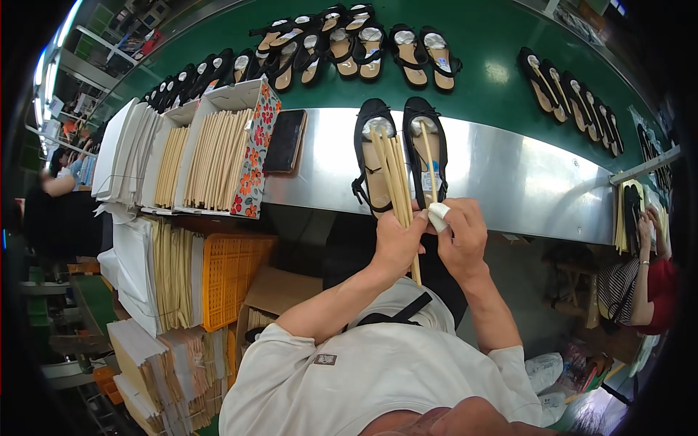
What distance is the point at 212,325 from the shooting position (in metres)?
0.722

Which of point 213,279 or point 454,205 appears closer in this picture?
point 454,205

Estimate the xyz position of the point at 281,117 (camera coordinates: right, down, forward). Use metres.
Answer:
(-0.165, -0.245, 0.510)

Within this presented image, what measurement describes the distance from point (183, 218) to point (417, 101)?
3.223 feet

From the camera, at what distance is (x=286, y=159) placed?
52.9cm

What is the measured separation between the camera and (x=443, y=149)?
40.0cm

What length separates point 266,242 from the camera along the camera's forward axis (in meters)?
1.147

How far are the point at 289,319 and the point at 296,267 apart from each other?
977 millimetres

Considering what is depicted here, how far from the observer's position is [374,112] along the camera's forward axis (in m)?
0.415

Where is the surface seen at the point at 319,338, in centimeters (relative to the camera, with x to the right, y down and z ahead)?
(-4.9, 22.3, 35.8)

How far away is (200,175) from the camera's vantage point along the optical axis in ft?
1.483

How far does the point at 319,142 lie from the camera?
5.013ft

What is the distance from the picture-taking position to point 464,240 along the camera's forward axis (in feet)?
0.916

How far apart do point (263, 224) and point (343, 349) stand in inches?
46.08

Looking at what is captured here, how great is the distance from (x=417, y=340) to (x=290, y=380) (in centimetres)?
19.7

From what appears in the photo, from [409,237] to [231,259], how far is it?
0.806 meters

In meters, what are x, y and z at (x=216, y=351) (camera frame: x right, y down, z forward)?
(-0.648, 0.685, 0.821)

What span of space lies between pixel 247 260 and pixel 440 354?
37.50 inches

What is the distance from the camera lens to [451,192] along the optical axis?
1.393 metres
